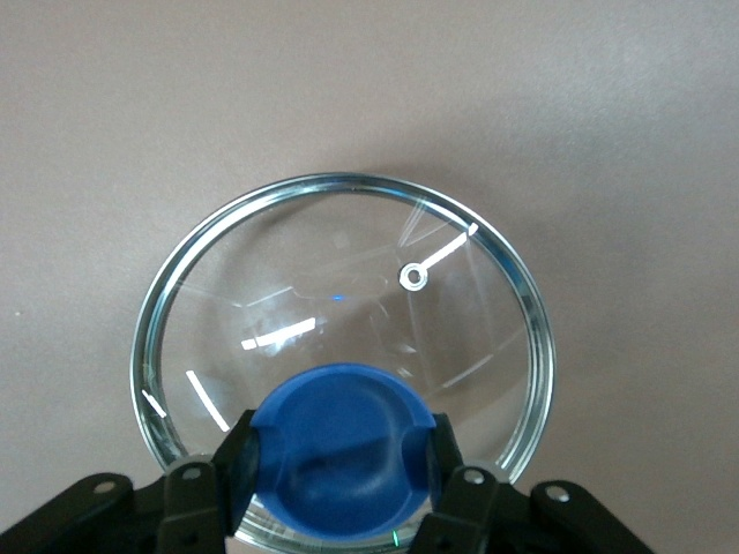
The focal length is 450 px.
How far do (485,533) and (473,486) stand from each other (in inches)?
0.85

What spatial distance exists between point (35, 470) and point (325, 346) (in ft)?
0.548

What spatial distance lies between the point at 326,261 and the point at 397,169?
57 millimetres

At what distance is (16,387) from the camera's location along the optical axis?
226 millimetres

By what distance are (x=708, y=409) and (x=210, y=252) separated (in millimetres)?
276

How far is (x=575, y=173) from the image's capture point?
22.2 cm

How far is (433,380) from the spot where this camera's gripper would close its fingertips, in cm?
7.6

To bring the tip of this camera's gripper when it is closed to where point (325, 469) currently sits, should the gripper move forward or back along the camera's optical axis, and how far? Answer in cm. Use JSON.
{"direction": "back", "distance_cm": 2.3}

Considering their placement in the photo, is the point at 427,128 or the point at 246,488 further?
the point at 427,128

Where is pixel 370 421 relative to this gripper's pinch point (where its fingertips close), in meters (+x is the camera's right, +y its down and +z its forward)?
(0.009, -0.017, -0.021)

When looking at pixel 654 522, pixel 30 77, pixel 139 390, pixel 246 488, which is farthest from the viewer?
pixel 654 522

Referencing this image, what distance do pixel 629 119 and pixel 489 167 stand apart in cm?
7.4

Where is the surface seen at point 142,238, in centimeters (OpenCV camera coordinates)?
(-11.2, -2.1, 21.7)

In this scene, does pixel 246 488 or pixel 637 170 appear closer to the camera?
pixel 246 488

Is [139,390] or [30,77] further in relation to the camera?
[30,77]

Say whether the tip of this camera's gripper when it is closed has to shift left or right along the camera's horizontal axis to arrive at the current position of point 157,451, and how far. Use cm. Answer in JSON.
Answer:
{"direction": "left", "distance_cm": 7.7}

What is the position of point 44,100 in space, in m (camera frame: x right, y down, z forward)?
(-0.152, -0.084, 0.205)

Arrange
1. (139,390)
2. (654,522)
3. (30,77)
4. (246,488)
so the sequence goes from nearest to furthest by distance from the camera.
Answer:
(246,488) < (139,390) < (30,77) < (654,522)

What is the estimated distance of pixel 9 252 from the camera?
215 millimetres

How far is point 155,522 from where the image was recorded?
10.4cm

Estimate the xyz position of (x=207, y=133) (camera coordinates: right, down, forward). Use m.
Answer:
(-0.079, -0.070, 0.211)

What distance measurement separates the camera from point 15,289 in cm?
21.8

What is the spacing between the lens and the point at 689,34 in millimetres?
213

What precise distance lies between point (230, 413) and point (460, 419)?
11.7 cm

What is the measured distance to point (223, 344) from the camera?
0.727ft

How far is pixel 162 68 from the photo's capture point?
206 mm

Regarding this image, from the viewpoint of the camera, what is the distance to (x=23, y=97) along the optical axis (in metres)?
0.205
